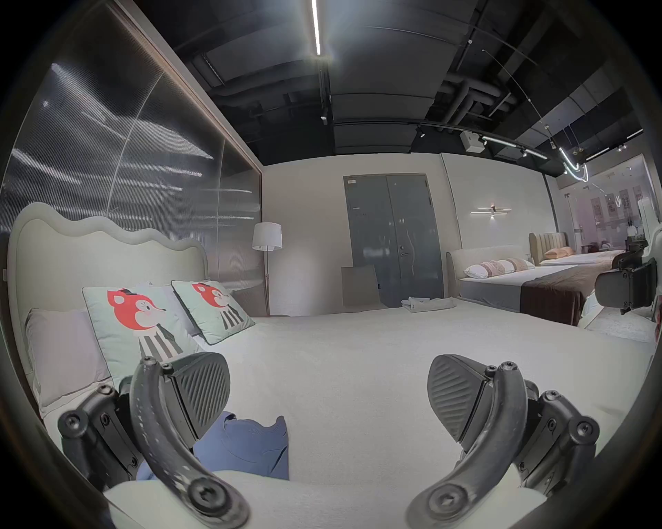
How far are the surface at (x=399, y=250) and the surface at (x=262, y=297) from each other?

About 217cm.

How far are the surface at (x=332, y=207) and the surface at (x=336, y=180) from each other?

About 47cm.

How far are the surface at (x=250, y=280) and the surface at (x=403, y=170) from each other?

About 297cm.

Camera distance of the surface at (x=403, y=170)?

About 296cm.

What depth does the camera see the surface at (x=250, y=280) at?

About 243cm.

